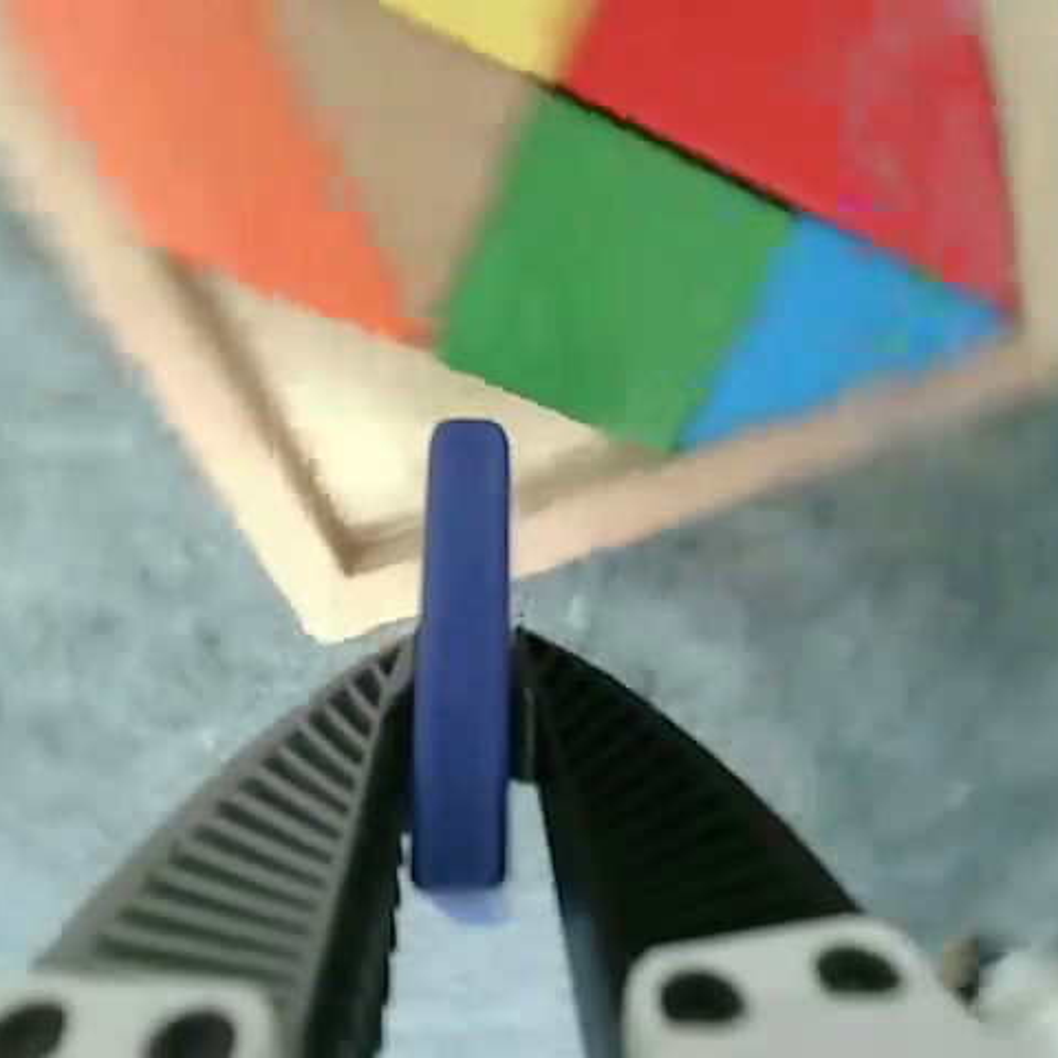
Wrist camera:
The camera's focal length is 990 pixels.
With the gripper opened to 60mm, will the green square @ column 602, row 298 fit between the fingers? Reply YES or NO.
YES
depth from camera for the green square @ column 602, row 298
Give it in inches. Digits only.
5.2
